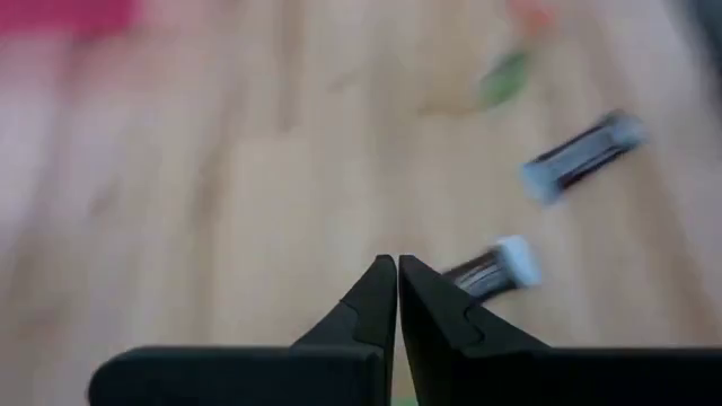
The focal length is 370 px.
Quick one: depth of pixel [314, 157]? Give it in inches. Tell me briefly. Pixel [314, 157] lies at roughly 9.9 inches from the camera.
Work out how far pixel [700, 158] is from pixel [617, 191]. Give it in inches. Tell me briefly. The estimated distance from pixel [617, 191] to pixel [700, 158] is 2.7 inches.
what is distance of pixel [42, 334] to the camera
Give it in inches. Tell me briefly. From the lens, pixel [42, 334] is about 8.3 inches away.
Pixel [296, 316] from pixel [314, 157], distance? Give it in inches. Tell me briefly. The estimated distance from pixel [314, 157] to pixel [296, 316] is 4.1 inches.
At what distance from the camera does pixel [296, 316] appear? Give it in inches. Tell me briefly. The estimated depth of pixel [296, 316] from the camera is 8.5 inches.
Along the viewing direction, how far away is pixel [297, 328]? Give it in inches. Tell me briefly. The depth of pixel [297, 328] is 8.4 inches.
